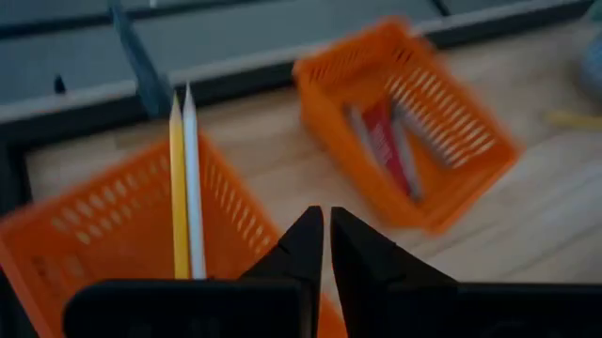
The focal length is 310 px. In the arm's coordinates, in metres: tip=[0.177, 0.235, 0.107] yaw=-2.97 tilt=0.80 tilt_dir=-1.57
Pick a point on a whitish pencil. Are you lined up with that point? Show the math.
Whitish pencil: pixel (193, 183)
Spot straight below the gripper: (288, 268)
Gap right in the image ≈ -0.063 m
Gap up in the image ≈ 0.039 m
Image right, in the arm's axes = (cos(yaw), sin(yaw)) = (cos(-2.97), sin(-2.97)) = (-0.985, -0.171)
Image up, in the arm's axes = (-sin(yaw), cos(yaw)) = (0.171, -0.985)
Move = gap right · image right + gap up · image up = -0.063 · (-0.985, -0.171) + 0.039 · (0.171, -0.985) = (0.069, -0.028) m
New position = tip + move = (0.177, 0.235) + (0.069, -0.028) = (0.246, 0.207) m
Distance to move = √(0.069² + (-0.028)²) = 0.074 m
Lined up (within 0.02 m)? 0.074 ≥ 0.02, so no
